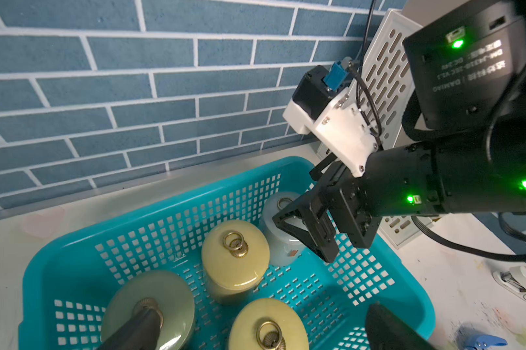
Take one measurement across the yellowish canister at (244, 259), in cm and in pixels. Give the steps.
Real size ≈ 7.5 cm
Edges: (203, 266), (268, 256)
Size in the image = √((268 - 203)² + (266 - 256)²) = 66 px
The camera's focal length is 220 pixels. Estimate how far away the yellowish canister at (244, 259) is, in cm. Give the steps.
Depth = focal length · real size / size in the image = 220 · 7.5 / 66 = 25.0 cm
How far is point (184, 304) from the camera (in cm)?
21.8
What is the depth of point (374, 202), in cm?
18.0
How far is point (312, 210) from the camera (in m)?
0.18
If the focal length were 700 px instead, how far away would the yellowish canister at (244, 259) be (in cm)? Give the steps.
Depth = focal length · real size / size in the image = 700 · 7.5 / 66 = 79.5 cm
